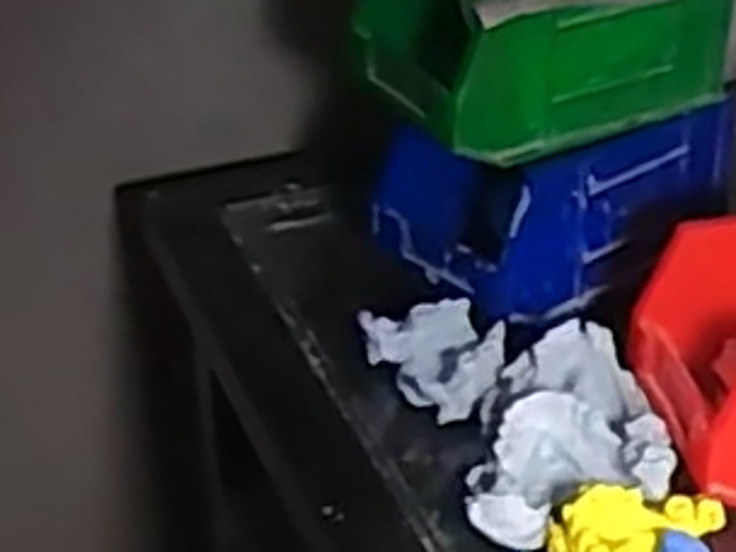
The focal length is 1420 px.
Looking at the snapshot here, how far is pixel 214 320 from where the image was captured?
2.384 feet

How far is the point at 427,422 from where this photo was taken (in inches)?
24.49

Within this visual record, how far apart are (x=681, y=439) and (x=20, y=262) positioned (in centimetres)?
45.9

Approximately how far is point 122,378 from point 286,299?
0.248m

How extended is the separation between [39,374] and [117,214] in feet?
0.370

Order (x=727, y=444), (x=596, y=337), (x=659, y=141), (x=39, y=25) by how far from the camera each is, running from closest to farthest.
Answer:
(x=727, y=444) → (x=596, y=337) → (x=659, y=141) → (x=39, y=25)

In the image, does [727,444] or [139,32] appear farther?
[139,32]

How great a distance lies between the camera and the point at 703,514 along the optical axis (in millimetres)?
538

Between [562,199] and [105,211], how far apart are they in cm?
33.8

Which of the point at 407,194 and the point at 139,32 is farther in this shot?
the point at 139,32

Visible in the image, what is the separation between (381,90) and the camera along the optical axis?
65.4 centimetres

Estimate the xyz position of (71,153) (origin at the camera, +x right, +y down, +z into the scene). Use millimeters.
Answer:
(-172, -72, 861)

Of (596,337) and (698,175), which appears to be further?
(698,175)

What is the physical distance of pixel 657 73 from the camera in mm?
670

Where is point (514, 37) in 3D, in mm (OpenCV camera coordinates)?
(63, -104, 612)

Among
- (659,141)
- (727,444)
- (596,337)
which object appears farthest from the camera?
(659,141)

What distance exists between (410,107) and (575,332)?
127 millimetres

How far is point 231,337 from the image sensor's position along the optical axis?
713mm

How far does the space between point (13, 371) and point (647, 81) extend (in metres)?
0.450

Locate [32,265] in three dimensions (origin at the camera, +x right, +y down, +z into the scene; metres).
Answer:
(-0.198, -0.007, 0.885)

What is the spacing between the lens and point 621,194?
68.0 cm

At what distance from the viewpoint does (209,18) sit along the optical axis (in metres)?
0.830

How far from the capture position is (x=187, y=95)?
85.8cm
